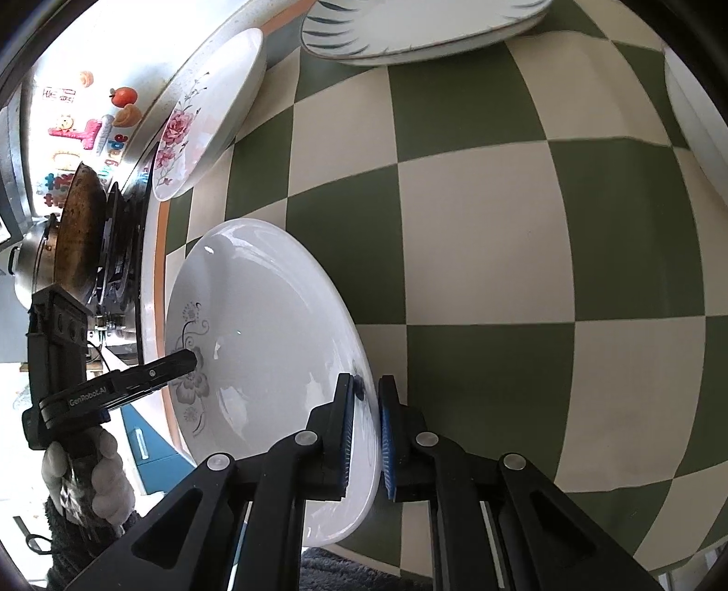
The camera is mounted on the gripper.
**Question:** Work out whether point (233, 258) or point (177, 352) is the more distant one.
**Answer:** Looking at point (233, 258) and point (177, 352), the one further back is point (177, 352).

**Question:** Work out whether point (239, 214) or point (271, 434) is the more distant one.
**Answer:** Looking at point (239, 214) and point (271, 434), the one further back is point (239, 214).

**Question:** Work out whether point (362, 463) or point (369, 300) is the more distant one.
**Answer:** Looking at point (362, 463) and point (369, 300), the one further back is point (369, 300).

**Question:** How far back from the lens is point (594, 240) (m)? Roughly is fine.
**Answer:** Relative to the camera, point (594, 240) sits at a depth of 0.09 m.

